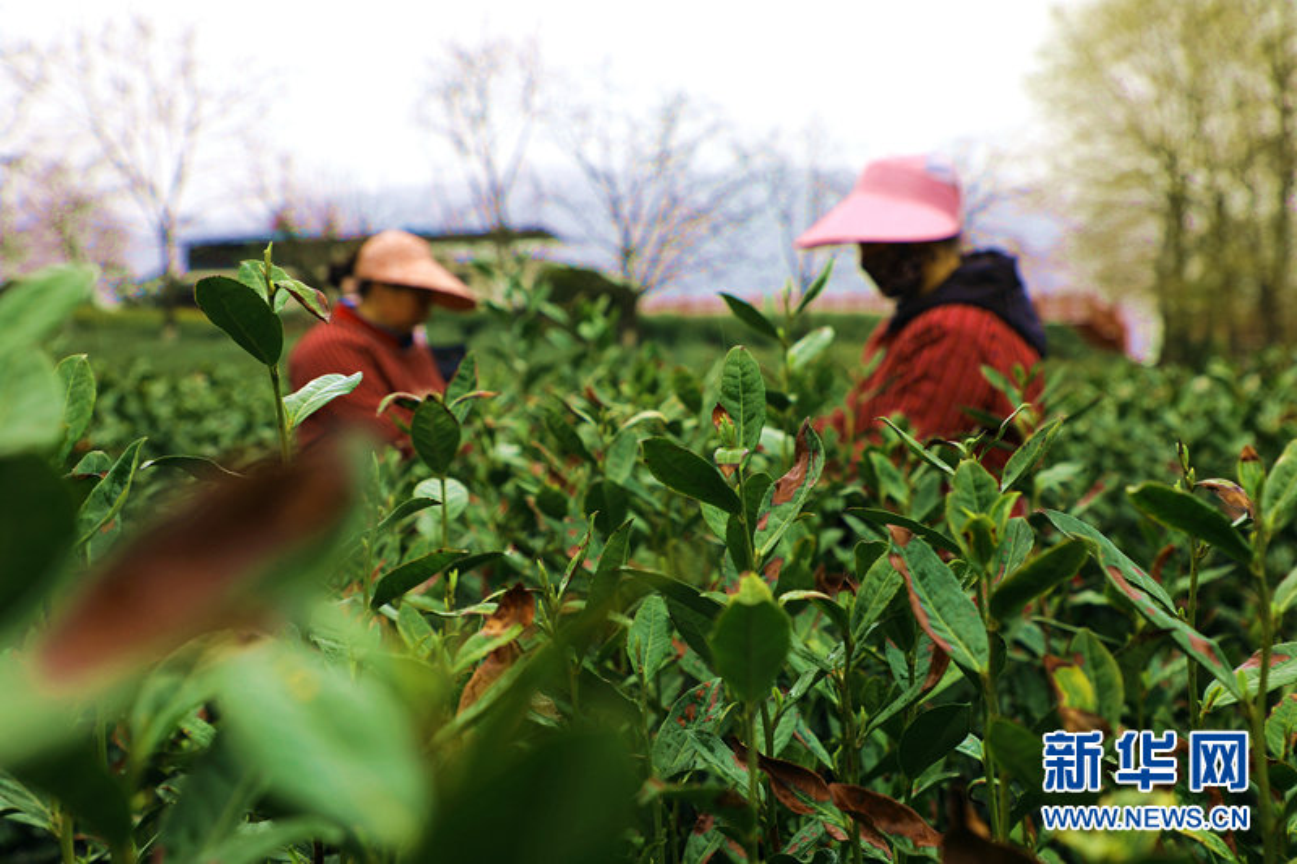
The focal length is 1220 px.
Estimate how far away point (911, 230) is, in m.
2.366
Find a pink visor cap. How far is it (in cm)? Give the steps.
Location: (894, 206)
Edges: (795, 242), (958, 185)
Size in the image = √((958 - 795)² + (242 - 185)²) = 173 px
Real size ≈ 35.4 cm
Distance from the camera = focal length · real size / size in the image = 1220 · 35.4 / 173 = 249.6 cm
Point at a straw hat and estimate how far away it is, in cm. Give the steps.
Location: (410, 268)
Edges: (362, 245), (475, 300)
Size in the image = √((475 - 362)² + (300 - 245)²) = 126 px
Real size ≈ 29.5 cm
Distance from the camera = focal length · real size / size in the image = 1220 · 29.5 / 126 = 285.6 cm
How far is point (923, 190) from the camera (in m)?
2.496
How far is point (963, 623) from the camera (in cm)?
93.3
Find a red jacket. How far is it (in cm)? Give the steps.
Location: (936, 376)
Edges: (829, 420), (1025, 341)
Size in the image = √((1025 - 829)² + (420 - 341)²) = 211 px
Real size ≈ 38.5 cm
Distance from the camera = focal length · real size / size in the image = 1220 · 38.5 / 211 = 222.6 cm
